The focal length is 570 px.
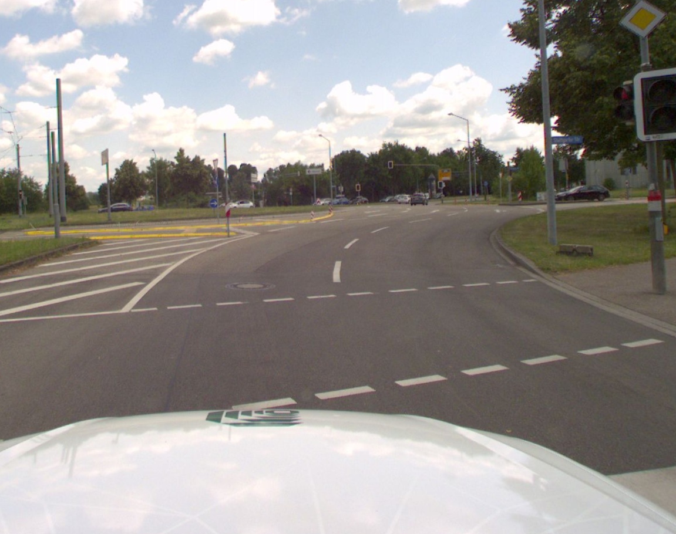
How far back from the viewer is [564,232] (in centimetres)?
1953

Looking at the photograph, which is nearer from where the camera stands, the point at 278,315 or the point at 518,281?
the point at 278,315

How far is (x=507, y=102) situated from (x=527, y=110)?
1.96 metres

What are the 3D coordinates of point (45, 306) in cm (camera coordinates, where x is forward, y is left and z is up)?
(754, 413, -56)

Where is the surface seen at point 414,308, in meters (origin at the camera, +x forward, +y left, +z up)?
(7.97, -0.93, -0.51)

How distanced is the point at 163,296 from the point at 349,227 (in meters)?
16.7

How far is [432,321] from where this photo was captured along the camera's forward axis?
716 cm

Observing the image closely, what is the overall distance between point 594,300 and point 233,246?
1015cm

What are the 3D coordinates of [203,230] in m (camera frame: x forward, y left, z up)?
(23.45, 5.82, 1.50)

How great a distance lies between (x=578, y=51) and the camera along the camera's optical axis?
1631cm

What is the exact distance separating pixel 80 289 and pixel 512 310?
651 centimetres

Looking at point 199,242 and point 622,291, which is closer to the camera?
point 622,291

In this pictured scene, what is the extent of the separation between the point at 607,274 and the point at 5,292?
1027 centimetres

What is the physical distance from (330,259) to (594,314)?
6739 millimetres

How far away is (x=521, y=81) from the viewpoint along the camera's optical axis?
69.4 feet

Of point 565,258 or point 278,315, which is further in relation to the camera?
point 565,258

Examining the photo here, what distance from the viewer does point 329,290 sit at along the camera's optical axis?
9.28 m

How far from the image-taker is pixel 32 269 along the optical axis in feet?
37.1

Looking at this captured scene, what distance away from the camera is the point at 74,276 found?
1045 cm

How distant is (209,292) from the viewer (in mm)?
8810

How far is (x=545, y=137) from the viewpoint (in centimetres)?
1537

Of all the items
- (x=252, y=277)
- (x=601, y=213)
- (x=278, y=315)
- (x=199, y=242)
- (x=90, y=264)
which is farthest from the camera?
(x=601, y=213)

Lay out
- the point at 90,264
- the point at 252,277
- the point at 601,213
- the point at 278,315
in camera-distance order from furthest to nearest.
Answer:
1. the point at 601,213
2. the point at 90,264
3. the point at 252,277
4. the point at 278,315
